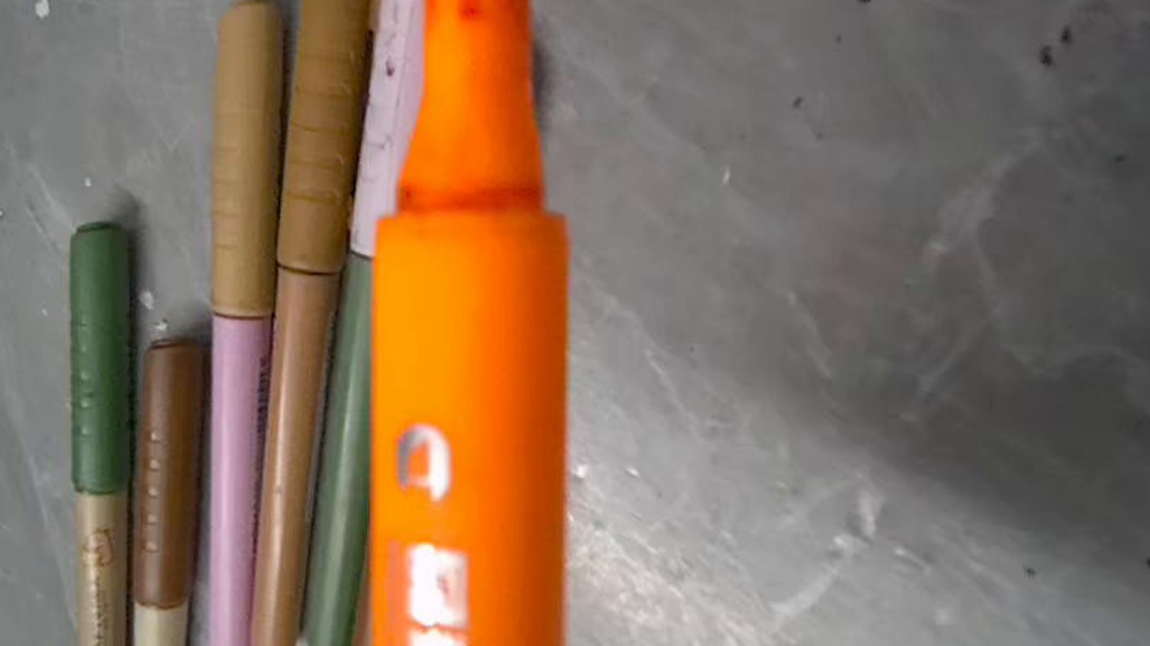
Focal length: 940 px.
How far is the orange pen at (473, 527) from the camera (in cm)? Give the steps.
True size ≈ 1.4 cm
Edge pixels: (371, 527), (565, 528)
Size in the image = √((565 - 371)² + (528 - 527)²) = 194 px
Depth = focal length × true size / size in the image = 940 × 1.4 / 194 = 6.8 cm
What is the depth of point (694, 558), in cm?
16.2
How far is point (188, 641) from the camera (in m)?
0.224
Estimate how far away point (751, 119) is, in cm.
15.0
